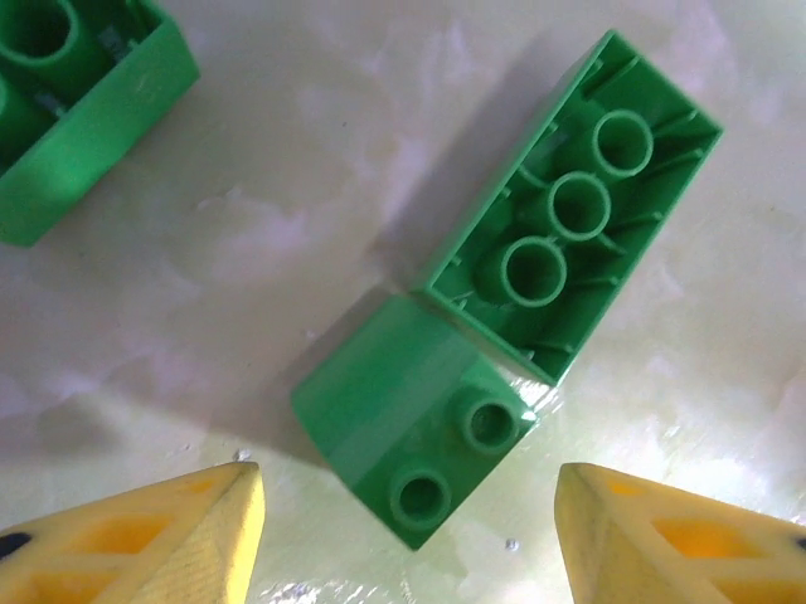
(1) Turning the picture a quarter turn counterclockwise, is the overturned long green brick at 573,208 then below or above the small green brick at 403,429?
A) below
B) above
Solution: B
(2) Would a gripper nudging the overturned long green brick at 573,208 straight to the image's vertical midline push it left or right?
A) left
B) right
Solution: A
